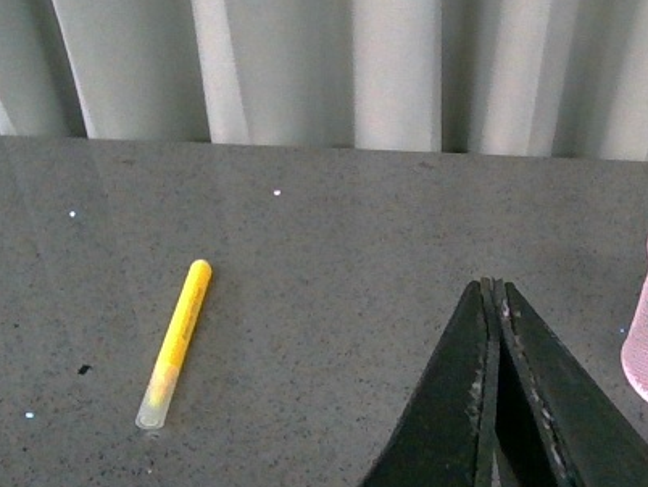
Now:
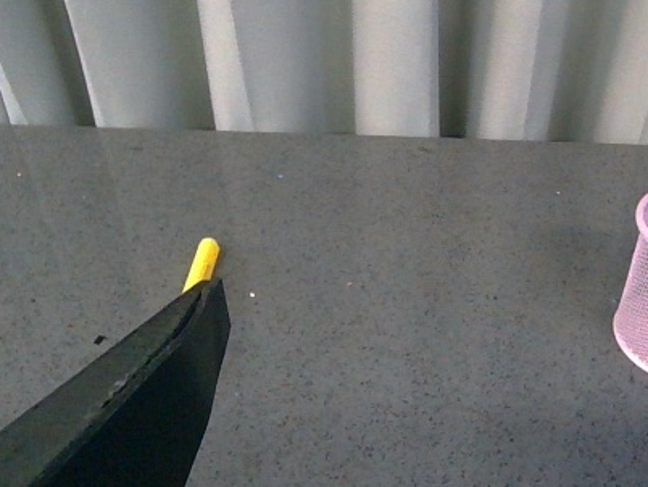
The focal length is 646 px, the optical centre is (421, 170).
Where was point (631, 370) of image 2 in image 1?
[640, 406]
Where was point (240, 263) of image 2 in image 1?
[234, 286]
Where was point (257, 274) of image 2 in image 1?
[250, 299]
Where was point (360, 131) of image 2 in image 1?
[359, 145]
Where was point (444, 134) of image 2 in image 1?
[445, 149]
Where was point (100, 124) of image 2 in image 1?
[92, 135]
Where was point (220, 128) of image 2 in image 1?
[215, 140]
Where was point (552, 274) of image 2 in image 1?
[557, 301]
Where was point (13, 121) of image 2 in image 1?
[2, 131]
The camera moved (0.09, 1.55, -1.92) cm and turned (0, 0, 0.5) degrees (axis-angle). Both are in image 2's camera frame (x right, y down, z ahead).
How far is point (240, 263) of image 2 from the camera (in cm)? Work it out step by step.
Match in image 1: (234, 286)
Lens distortion: small
Corrected for the turn = (234, 286) rotated by (0, 0, -0.5) degrees = (235, 288)
Disparity in y = 288 - 263 = 25 px
Pixels from centre = 288 - 170 = 118 px
Depth = (focal length · move down - pixels from centre · move ahead) / disparity = (646 · 1.55 - 118 · (-1.92)) / 25 = (1001.3 - (-226.56)) / 25 = 1227.86 / 25 = 49.1 cm
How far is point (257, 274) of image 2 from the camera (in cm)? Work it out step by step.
Match in image 1: (250, 299)
Lens distortion: small
Corrected for the turn = (250, 299) rotated by (0, 0, -0.5) degrees = (251, 300)
Disparity in y = 300 - 274 = 26 px
Pixels from centre = 300 - 170 = 130 px
Depth = (focal length · move down - pixels from centre · move ahead) / disparity = (646 · 1.55 - 130 · (-1.92)) / 26 = (1001.3 - (-249.6)) / 26 = 1250.9 / 26 = 48.1 cm
